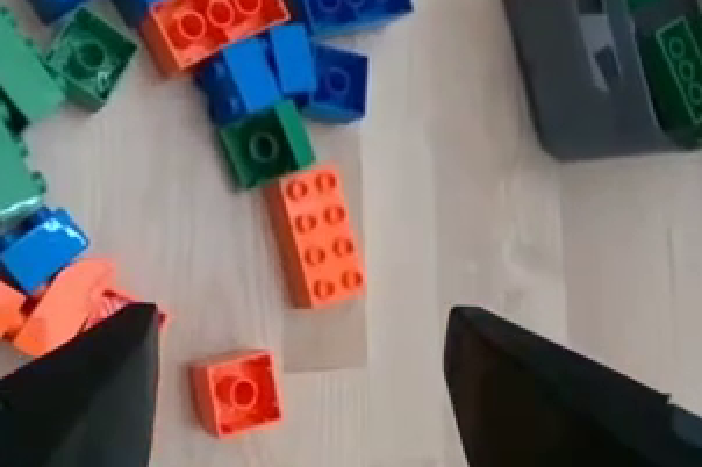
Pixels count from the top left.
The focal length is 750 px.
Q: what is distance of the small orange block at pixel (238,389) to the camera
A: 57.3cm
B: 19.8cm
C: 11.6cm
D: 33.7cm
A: D: 33.7cm
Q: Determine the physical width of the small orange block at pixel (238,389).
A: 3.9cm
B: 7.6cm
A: A: 3.9cm
